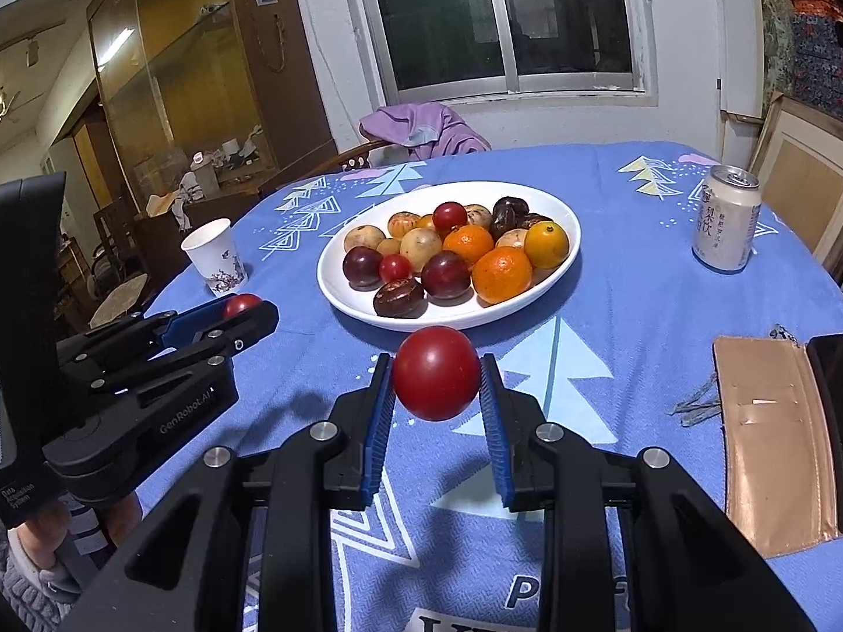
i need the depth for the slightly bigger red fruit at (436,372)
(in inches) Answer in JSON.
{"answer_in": 4.2}

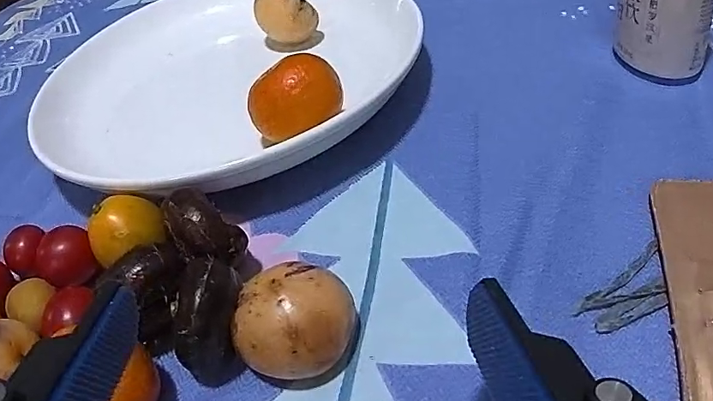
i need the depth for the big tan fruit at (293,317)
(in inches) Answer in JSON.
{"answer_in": 6.5}

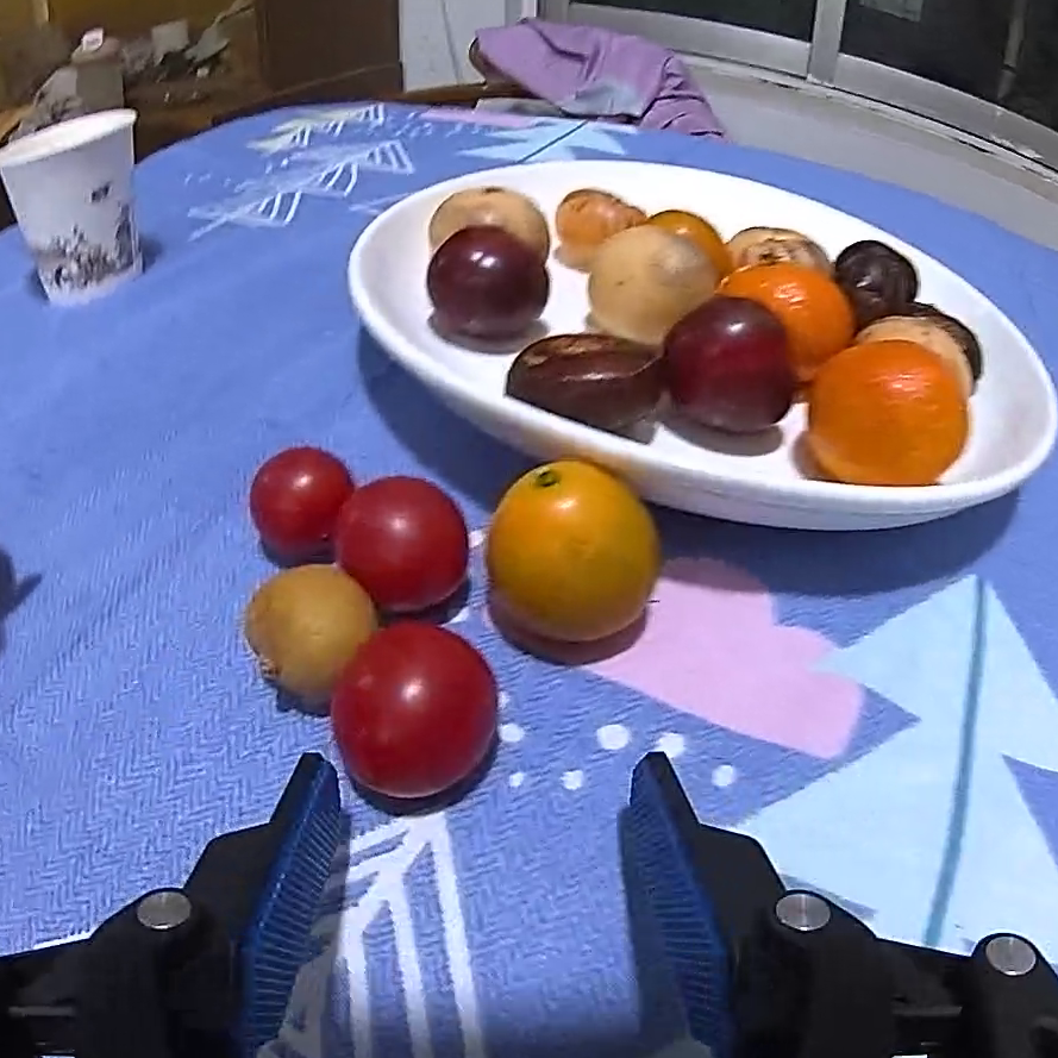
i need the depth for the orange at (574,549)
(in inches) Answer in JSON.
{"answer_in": 5.7}

